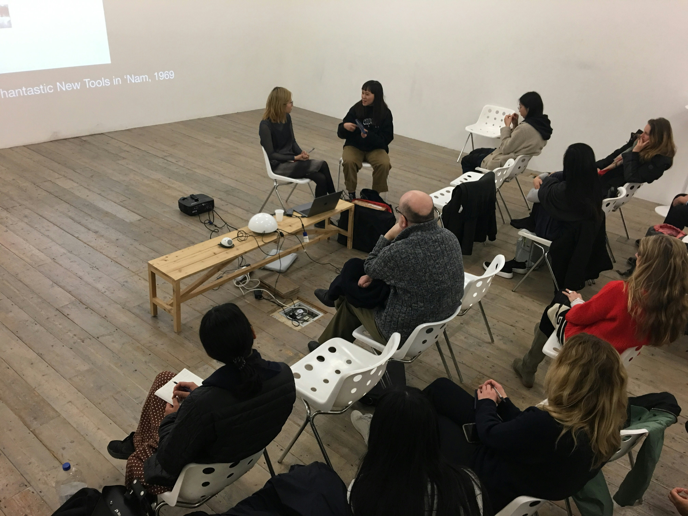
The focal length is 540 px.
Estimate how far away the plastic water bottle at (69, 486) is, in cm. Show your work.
Edges: (56, 490), (81, 472)
True size ≈ 14.2 cm
Apparent size = √((81 − 56)² + (490 − 472)²) = 31 px
Depth = focal length × true size ÷ apparent size = 540 × 14.2 ÷ 31 = 247.4 cm
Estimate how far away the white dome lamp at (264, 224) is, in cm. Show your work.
Edges: (248, 224), (277, 224)
True size ≈ 21.1 cm
Apparent size = 277 − 248 = 29 px
Depth = focal length × true size ÷ apparent size = 540 × 21.1 ÷ 29 = 392.9 cm
